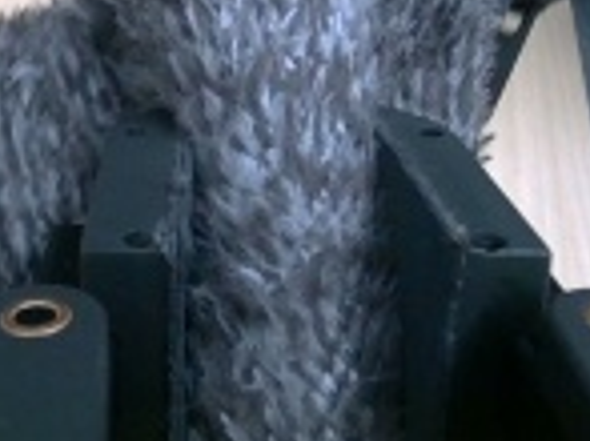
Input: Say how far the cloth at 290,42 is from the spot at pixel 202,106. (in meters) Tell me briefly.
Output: It comes to 0.013 m.
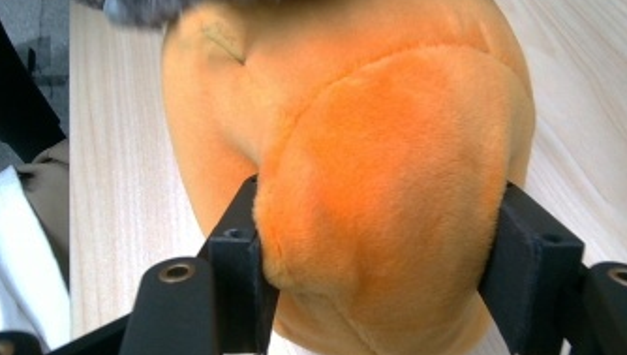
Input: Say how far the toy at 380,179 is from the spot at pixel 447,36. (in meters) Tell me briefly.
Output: It comes to 0.030 m.
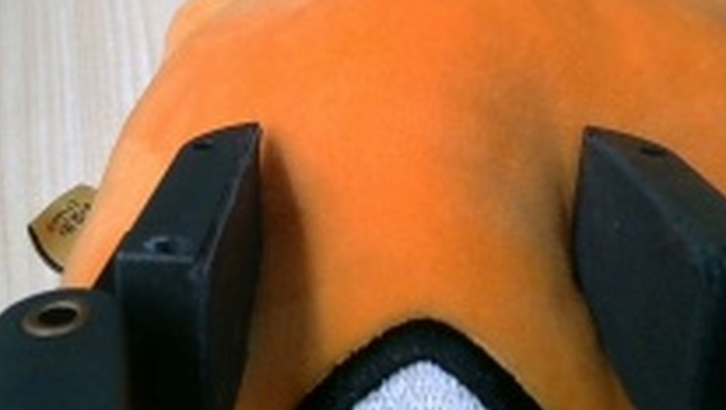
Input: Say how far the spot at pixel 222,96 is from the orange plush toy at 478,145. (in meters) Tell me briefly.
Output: It comes to 0.035 m.
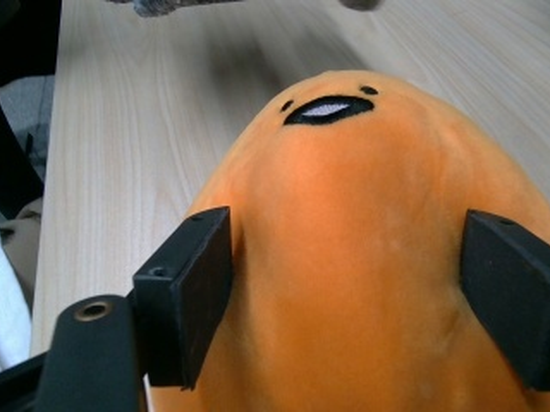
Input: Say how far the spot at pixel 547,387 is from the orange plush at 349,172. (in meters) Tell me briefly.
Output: It comes to 0.062 m.
